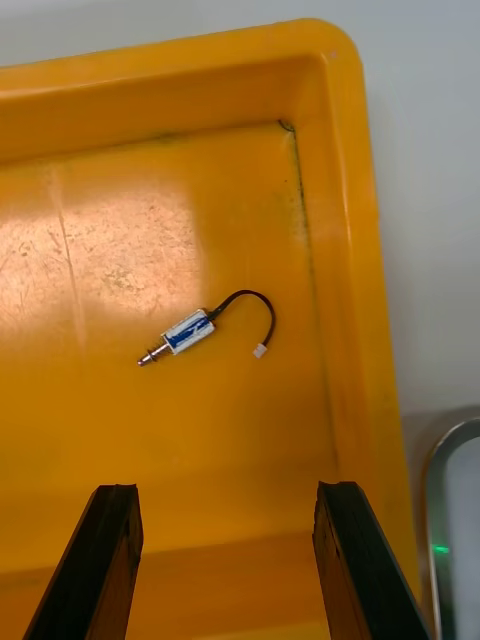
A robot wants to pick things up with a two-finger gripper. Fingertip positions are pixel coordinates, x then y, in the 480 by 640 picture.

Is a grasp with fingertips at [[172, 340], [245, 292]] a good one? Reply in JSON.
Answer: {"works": false, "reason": "slips"}

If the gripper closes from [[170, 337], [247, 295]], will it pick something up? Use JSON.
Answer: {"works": false, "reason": "slips"}

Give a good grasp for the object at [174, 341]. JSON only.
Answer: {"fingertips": [[190, 293], [222, 344]]}

